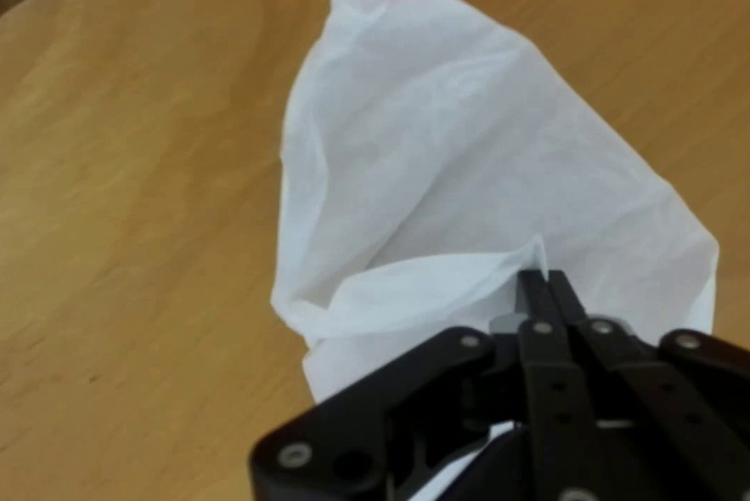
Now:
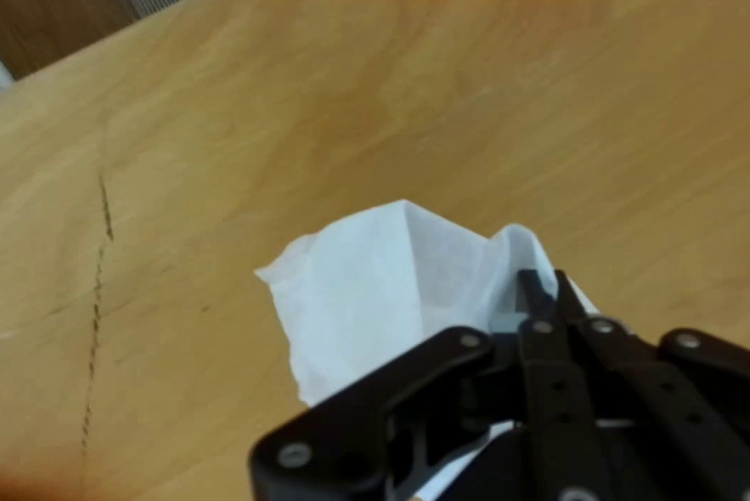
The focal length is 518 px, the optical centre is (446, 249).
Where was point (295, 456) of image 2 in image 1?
on the gripper
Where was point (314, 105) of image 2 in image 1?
[179, 133]
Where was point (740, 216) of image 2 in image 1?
[707, 199]
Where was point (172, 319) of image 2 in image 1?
[58, 395]
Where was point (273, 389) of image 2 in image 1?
[191, 457]
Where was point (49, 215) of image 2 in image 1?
out of view
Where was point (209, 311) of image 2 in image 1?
[99, 380]
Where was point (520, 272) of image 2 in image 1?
on the gripper
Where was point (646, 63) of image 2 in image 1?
[576, 35]
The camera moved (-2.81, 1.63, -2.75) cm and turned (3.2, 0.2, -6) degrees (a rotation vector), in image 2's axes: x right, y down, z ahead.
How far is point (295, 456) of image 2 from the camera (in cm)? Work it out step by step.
In image 1: it moves with the camera, so can't triangulate
Estimated depth ~ 8.4 cm
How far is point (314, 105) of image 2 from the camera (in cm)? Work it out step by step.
In image 1: (179, 133)
Lens distortion: small
With the camera's turn undone = (179, 133) rotated by (-3.2, -0.2, 6) degrees = (192, 136)
Disparity in x = 192 - 314 = -122 px
Pixels from centre = 192 - 446 = -254 px
Depth = (focal length * move right - pixels from centre * move ahead) / disparity = (518 * (-2.81) - (-254) * (-2.75)) / (-122) = (-1455.58 - 698.5) / (-122) = -2154.08 / (-122) = 17.7 cm
